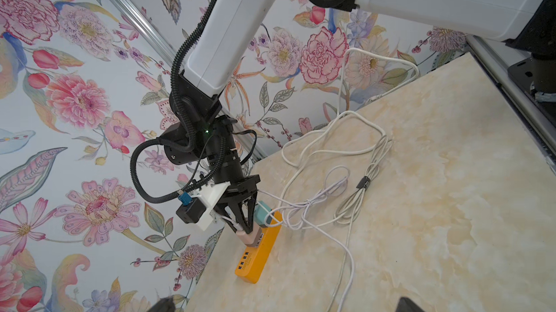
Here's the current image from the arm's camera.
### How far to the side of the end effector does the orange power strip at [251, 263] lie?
Left: 7.0 cm.

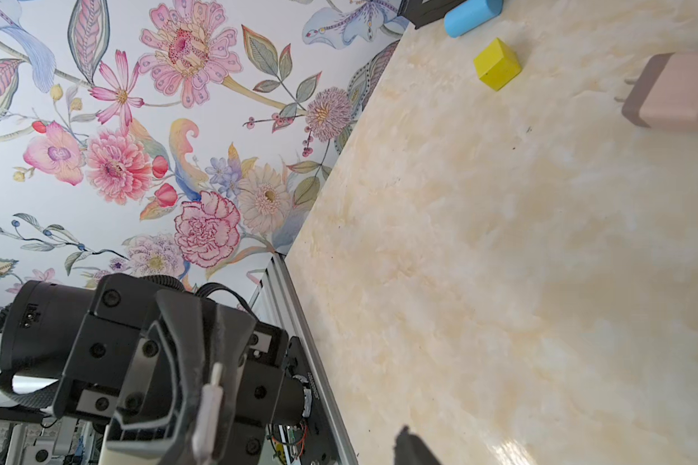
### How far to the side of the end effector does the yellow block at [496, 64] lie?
Right: 19.4 cm.

